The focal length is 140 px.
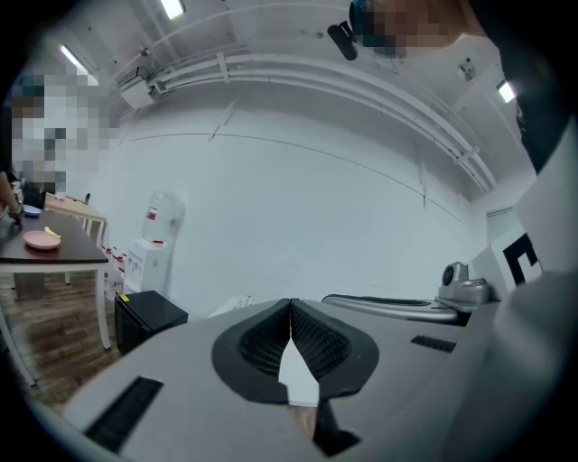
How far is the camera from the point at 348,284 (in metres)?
1.05

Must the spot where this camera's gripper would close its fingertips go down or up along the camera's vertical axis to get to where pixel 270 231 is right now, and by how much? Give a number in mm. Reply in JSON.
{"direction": "up", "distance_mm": 53}

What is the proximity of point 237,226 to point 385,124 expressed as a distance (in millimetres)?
2229

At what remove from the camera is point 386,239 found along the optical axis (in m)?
1.11

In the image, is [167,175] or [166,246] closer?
[166,246]

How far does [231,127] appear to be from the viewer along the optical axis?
4.060 feet

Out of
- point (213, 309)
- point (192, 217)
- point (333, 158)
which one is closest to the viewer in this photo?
point (213, 309)

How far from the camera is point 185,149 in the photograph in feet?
3.93

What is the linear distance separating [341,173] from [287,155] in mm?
539

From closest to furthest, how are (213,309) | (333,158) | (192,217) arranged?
(213,309)
(192,217)
(333,158)

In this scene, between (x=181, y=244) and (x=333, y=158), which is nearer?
(x=181, y=244)

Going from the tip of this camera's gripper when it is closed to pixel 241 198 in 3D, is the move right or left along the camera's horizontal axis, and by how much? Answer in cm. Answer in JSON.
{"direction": "left", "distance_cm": 41.9}

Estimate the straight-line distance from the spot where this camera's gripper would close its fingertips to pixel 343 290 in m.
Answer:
1.13

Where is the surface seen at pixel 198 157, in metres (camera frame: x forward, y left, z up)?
(1.182, 0.959, 0.785)

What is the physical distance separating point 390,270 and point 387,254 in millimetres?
149

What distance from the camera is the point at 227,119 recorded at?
1.26 metres

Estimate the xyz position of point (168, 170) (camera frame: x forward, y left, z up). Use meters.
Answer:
(1.159, 1.352, 0.681)

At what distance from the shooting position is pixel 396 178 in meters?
1.20

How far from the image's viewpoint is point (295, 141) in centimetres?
121.9

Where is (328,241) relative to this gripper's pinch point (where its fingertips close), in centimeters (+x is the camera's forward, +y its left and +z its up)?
(98.6, -31.6, -2.9)

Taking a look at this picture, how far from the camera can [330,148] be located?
121.8 centimetres

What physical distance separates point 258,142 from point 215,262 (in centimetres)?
121.2

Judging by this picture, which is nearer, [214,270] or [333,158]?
[214,270]

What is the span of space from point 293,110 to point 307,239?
59.60 inches

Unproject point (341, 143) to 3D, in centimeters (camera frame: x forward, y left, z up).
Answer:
(123.8, -55.7, 93.6)

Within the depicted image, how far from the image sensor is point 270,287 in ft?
3.40

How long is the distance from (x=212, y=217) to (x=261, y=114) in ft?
4.29
